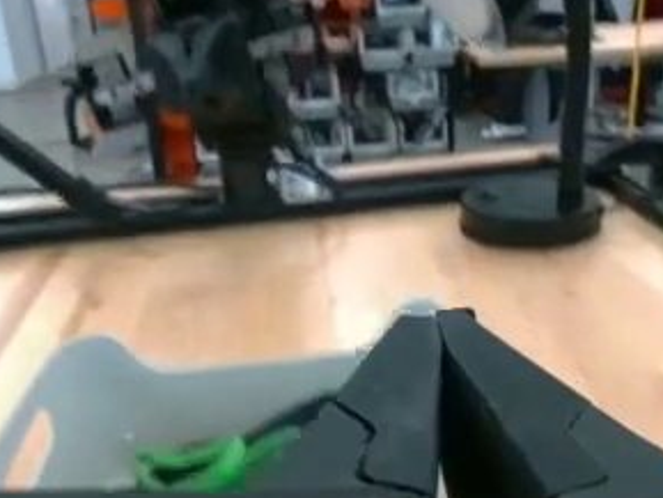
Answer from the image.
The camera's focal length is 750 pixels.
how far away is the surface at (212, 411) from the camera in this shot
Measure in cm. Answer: 38.8 centimetres from the camera.
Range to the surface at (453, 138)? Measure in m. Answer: 2.328 metres.
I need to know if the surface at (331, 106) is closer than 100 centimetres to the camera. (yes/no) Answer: no
